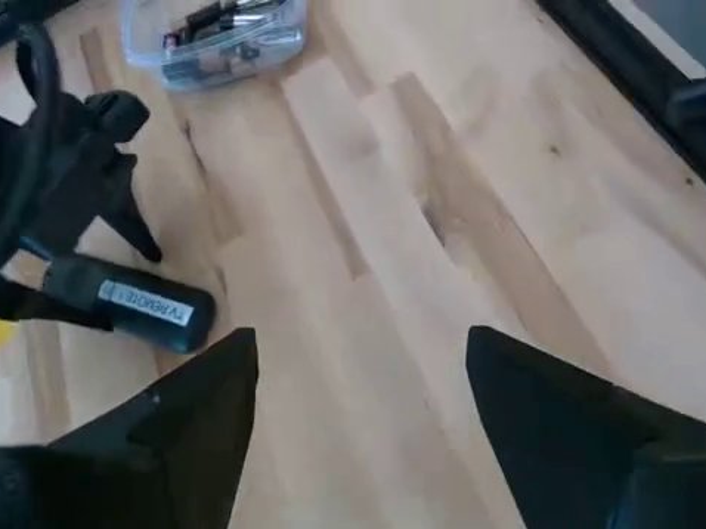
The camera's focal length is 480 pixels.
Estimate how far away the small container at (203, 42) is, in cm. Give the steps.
Physical span: about 14.7 cm
Opposite edges: (123, 45), (303, 45)
Span in the image = 303 - 123 = 180 px
Distance = focal length * physical span / span in the image = 480 * 14.7 / 180 = 39.2 cm
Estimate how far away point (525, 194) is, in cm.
28.3
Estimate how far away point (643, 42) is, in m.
0.278
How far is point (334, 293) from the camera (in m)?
0.295
